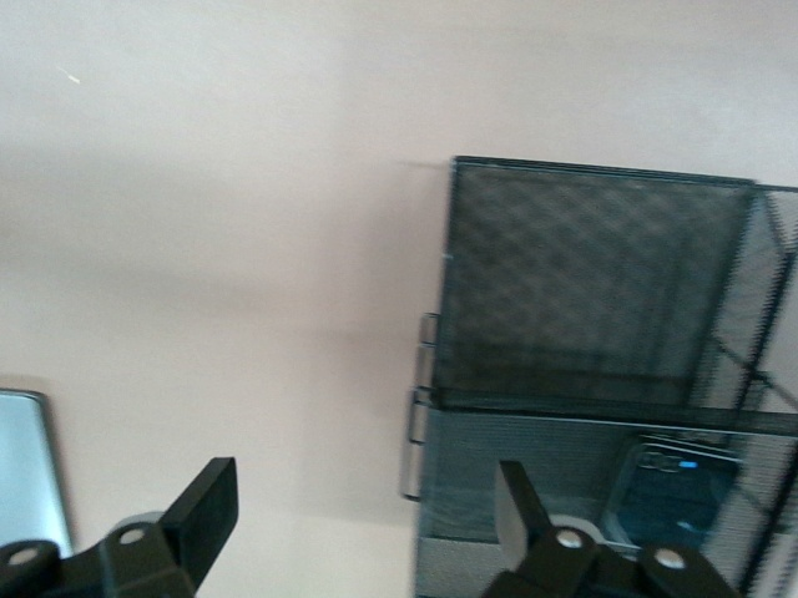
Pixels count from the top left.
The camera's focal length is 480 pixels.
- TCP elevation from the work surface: 26.8 cm
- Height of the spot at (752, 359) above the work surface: 6.1 cm
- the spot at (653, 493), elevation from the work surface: 14.0 cm
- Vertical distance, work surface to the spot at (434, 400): 14.5 cm
